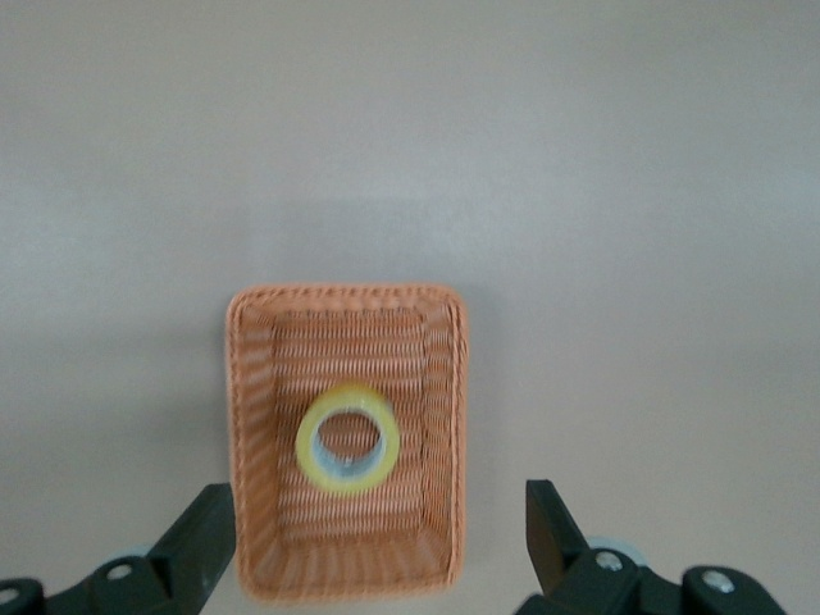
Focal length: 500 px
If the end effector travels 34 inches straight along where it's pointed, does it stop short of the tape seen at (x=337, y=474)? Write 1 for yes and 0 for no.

0

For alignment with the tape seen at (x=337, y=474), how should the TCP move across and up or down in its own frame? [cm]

Left: 7.0 centimetres; down: 16.8 centimetres

